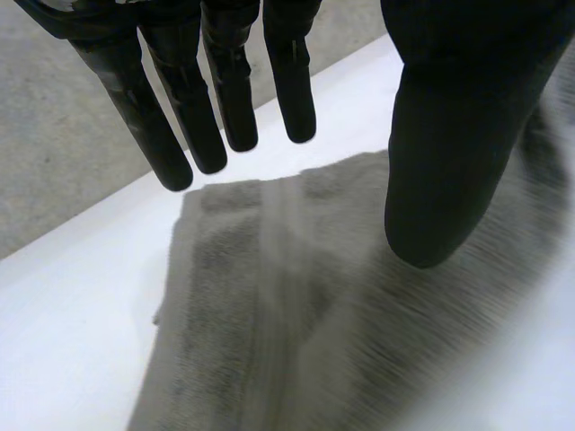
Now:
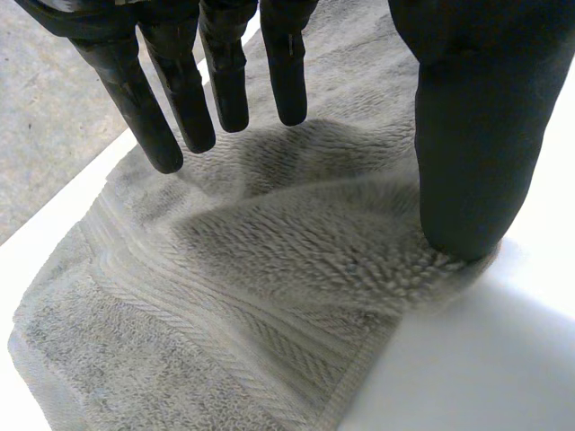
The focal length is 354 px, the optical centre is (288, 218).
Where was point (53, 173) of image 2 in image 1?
[57, 208]
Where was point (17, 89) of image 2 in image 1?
[45, 125]
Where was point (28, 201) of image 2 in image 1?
[24, 231]
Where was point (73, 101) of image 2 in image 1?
[95, 143]
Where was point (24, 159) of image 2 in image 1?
[33, 190]
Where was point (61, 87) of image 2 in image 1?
[87, 130]
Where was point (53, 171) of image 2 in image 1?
[57, 205]
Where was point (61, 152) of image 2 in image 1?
[71, 189]
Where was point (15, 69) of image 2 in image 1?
[49, 108]
